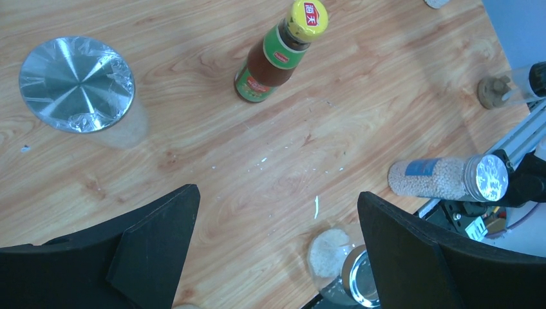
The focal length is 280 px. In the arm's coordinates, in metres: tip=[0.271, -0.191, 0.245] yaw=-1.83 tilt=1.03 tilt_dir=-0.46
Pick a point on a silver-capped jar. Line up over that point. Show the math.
Silver-capped jar: pixel (469, 179)
Where the gripper would land: (220, 191)
Offset right in the image ≈ 0.277 m
Offset up in the image ≈ 0.020 m
Image right, in the arm's axes = (cos(yaw), sin(yaw)) = (cos(-1.83), sin(-1.83)) = (-0.256, -0.967)
Image up, in the arm's axes = (-sin(yaw), cos(yaw)) = (0.967, -0.256)
Move = offset right × image right + offset up × image up = 0.277 × (-0.256, -0.967) + 0.020 × (0.967, -0.256) = (-0.052, -0.273) m
Goal = tip + move = (0.271, -0.191) + (-0.052, -0.273) = (0.219, -0.464) m
Length of the move = √((-0.052)² + (-0.273)²) = 0.278 m
Lined up before the move (within 0.02 m)? 0.278 ≥ 0.02, so no
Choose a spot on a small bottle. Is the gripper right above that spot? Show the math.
Small bottle: pixel (275, 54)
Where the gripper would land: (220, 191)
Offset right in the image ≈ 0.026 m
Offset up in the image ≈ 0.127 m
Image right, in the arm's axes = (cos(yaw), sin(yaw)) = (cos(-1.83), sin(-1.83)) = (-0.256, -0.967)
Image up, in the arm's axes = (-sin(yaw), cos(yaw)) = (0.967, -0.256)
Move = offset right × image right + offset up × image up = 0.026 × (-0.256, -0.967) + 0.127 × (0.967, -0.256) = (0.116, -0.058) m
Goal = tip + move = (0.271, -0.191) + (0.116, -0.058) = (0.387, -0.249) m
Length of the move = √(0.116² + (-0.058)²) = 0.130 m
Lined up (within 0.02 m)? 0.130 ≥ 0.02, so no
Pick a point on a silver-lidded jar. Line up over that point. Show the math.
Silver-lidded jar: pixel (76, 80)
Where the gripper would land: (220, 191)
Offset right in the image ≈ -0.122 m
Offset up in the image ≈ 0.074 m
Image right, in the arm's axes = (cos(yaw), sin(yaw)) = (cos(-1.83), sin(-1.83)) = (-0.256, -0.967)
Image up, in the arm's axes = (-sin(yaw), cos(yaw)) = (0.967, -0.256)
Move = offset right × image right + offset up × image up = -0.122 × (-0.256, -0.967) + 0.074 × (0.967, -0.256) = (0.103, 0.099) m
Goal = tip + move = (0.271, -0.191) + (0.103, 0.099) = (0.374, -0.092) m
Length of the move = √(0.103² + 0.099²) = 0.143 m
Lined up before the move (within 0.02 m)? 0.143 ≥ 0.02, so no
